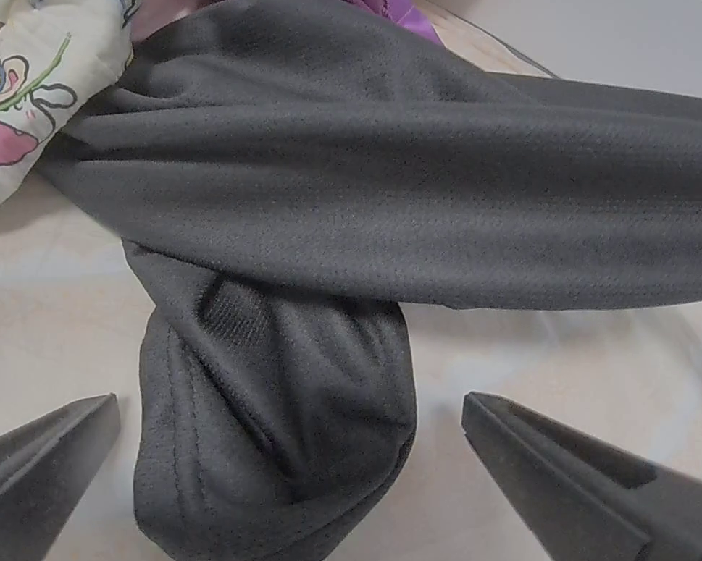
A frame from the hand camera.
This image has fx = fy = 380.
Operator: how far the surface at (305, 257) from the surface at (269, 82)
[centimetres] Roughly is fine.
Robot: They're about 6 centimeters apart.
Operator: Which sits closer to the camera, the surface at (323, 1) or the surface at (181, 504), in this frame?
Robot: The surface at (181, 504) is in front.
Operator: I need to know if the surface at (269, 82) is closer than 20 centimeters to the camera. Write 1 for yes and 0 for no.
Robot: 1
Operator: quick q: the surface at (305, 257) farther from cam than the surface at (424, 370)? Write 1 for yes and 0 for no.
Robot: 0
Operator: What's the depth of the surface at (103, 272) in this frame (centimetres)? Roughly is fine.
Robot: Looks like 11 centimeters.
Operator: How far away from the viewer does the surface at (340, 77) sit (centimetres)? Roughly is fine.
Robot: 10 centimeters or so.
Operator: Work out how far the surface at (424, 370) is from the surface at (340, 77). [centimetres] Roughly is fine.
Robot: It's about 10 centimeters.
